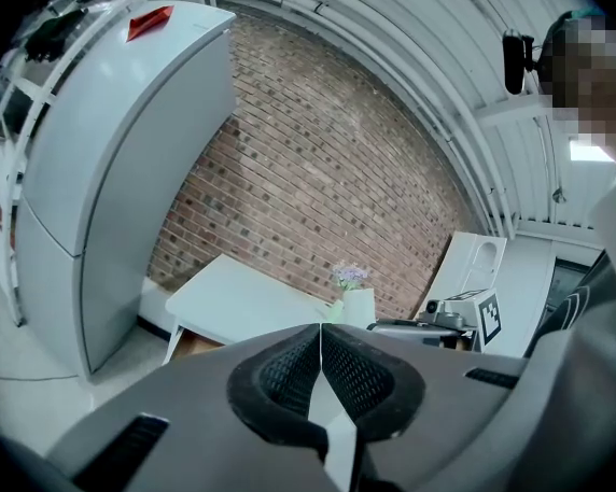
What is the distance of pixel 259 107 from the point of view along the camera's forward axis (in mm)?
845

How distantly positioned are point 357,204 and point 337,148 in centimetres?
42.2

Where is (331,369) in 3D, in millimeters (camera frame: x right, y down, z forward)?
(14, 84, 93)

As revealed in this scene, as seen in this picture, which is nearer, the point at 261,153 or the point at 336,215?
the point at 261,153

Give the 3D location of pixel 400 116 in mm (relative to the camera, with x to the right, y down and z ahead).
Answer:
(822, -1199, 1128)

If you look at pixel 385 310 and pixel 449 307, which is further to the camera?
pixel 385 310

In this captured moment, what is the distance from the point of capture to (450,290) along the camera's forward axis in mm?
1228

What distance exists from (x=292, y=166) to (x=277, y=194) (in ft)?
0.669

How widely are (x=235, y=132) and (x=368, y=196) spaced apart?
1.003 m

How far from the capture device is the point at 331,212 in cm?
108.3

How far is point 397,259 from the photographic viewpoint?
4.338ft

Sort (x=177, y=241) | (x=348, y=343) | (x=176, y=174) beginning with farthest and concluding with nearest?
(x=177, y=241) → (x=176, y=174) → (x=348, y=343)

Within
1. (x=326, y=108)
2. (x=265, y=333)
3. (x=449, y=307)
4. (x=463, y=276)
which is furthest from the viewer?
(x=463, y=276)

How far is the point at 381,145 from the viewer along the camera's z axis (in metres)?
1.116

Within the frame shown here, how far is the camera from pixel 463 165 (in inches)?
49.38

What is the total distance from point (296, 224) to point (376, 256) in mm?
699

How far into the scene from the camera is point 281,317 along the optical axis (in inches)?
25.59

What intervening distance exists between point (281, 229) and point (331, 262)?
414mm

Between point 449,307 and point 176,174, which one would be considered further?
point 176,174

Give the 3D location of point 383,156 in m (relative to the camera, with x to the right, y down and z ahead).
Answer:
(0.601, -0.727, 1.134)

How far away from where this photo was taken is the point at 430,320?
0.187 meters

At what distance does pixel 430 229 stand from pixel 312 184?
1.297m

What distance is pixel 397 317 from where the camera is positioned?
145.6cm
